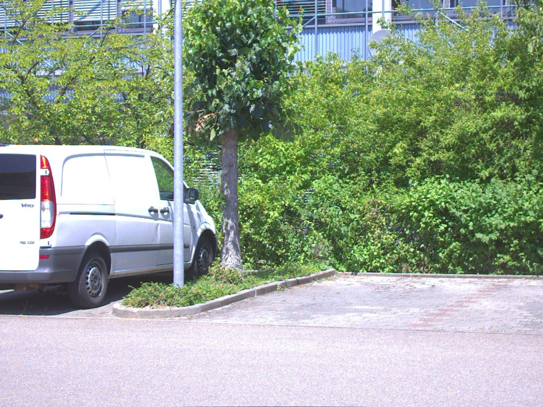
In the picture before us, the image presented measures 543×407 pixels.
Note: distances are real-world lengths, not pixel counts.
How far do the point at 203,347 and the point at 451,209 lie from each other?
677 cm

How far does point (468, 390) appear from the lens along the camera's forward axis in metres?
8.40

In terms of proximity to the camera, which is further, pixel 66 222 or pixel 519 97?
pixel 519 97

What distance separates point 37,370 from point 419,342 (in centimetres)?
340

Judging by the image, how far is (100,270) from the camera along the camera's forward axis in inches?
527

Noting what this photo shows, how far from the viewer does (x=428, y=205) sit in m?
16.5

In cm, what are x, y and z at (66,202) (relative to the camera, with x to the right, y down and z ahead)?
(-225, -1, 1273)

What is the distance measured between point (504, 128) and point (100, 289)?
6.87 m

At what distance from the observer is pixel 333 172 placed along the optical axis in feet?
61.7

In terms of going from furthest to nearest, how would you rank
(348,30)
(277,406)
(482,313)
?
(348,30)
(482,313)
(277,406)

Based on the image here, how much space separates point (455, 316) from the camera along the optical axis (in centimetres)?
1205

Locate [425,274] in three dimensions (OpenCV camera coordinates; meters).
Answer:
(2.17, 1.00, 16.37)

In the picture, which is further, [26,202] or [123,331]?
[26,202]

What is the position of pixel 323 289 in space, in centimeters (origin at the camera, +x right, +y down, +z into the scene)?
(67, 110, 1501)

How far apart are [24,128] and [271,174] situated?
16.6 feet

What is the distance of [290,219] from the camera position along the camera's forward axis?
17388 mm

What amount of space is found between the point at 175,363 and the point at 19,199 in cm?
382

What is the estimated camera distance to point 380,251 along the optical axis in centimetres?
1664

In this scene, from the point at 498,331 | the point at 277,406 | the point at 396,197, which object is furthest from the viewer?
the point at 396,197

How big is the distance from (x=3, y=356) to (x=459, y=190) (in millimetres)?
8146

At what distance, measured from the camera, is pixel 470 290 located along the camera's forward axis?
14670 millimetres

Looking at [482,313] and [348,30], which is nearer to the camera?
[482,313]

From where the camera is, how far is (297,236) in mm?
17516
